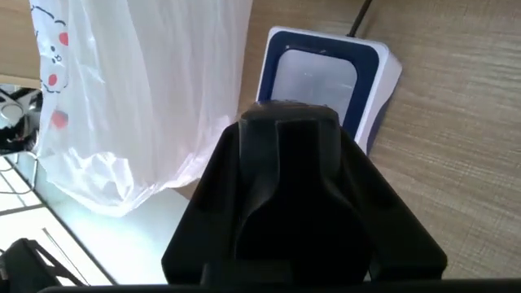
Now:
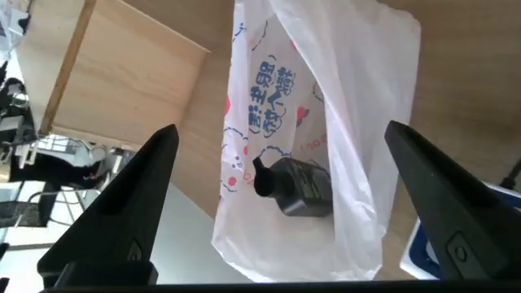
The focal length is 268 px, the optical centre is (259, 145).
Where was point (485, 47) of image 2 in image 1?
out of view
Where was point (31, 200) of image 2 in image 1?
out of view
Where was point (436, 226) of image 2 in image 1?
on the gripper
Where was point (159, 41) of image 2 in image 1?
out of view
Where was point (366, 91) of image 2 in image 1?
out of view
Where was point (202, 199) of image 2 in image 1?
hidden
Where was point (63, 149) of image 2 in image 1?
out of view
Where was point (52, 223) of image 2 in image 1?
out of view
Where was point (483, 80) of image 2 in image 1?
out of view
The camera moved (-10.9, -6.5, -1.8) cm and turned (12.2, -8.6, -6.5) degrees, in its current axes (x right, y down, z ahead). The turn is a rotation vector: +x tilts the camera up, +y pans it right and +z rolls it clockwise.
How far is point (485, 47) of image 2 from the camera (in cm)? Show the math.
Same point in image 1: out of view, so can't triangulate
Depth by eye ≈ 29.4 cm
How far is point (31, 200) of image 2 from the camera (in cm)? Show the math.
Same point in image 1: out of view, so can't triangulate
Depth by eye ≈ 236.7 cm
